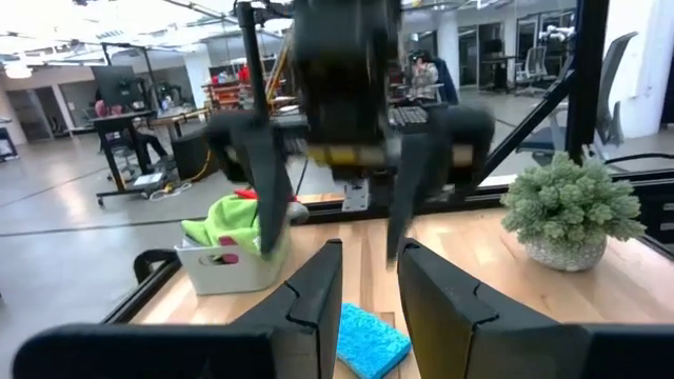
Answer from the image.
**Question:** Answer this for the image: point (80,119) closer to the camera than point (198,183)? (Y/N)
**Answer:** N

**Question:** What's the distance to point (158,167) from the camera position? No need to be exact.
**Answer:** ~14 feet

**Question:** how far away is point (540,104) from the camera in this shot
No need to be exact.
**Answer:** ~2 feet

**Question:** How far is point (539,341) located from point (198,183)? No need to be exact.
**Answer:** ~15 feet

